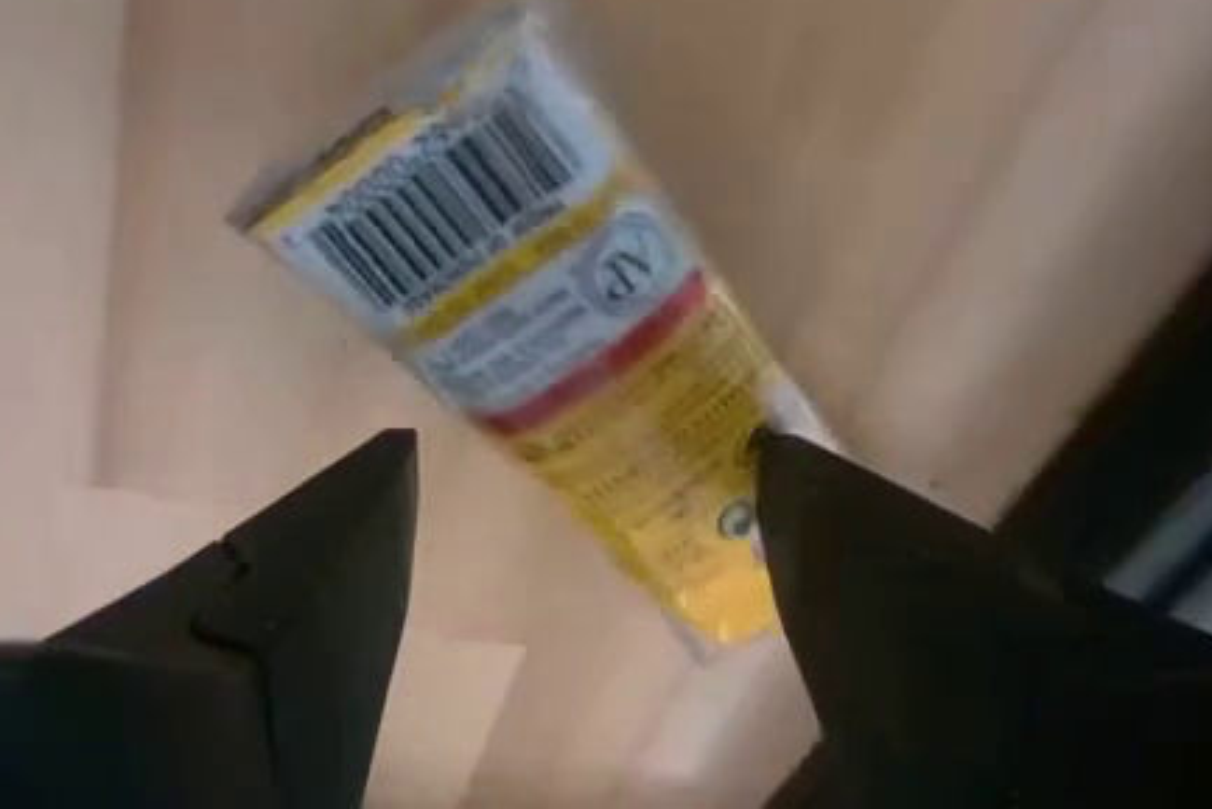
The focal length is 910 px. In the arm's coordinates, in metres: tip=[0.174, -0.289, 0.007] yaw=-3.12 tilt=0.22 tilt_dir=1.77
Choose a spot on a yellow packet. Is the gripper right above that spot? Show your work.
Yellow packet: at (533, 320)
Going straight down, the gripper lands at: (608, 466)
Error right in the image ≈ -0.009 m
Error up in the image ≈ 0.024 m
Image right, in the arm's axes = (cos(yaw), sin(yaw)) = (cos(-3.12), sin(-3.12)) = (-1.000, -0.022)
Image up, in the arm's axes = (-sin(yaw), cos(yaw)) = (0.022, -1.000)
Move = error right × image right + error up × image up = -0.009 × (-1.000, -0.022) + 0.024 × (0.022, -1.000) = (0.010, -0.024) m
Target = tip + move = (0.174, -0.289) + (0.010, -0.024) = (0.184, -0.313) m
Length of the move = √(0.010² + (-0.024)²) = 0.026 m
Lined up (within 0.02 m)? 0.026 ≥ 0.02, so no
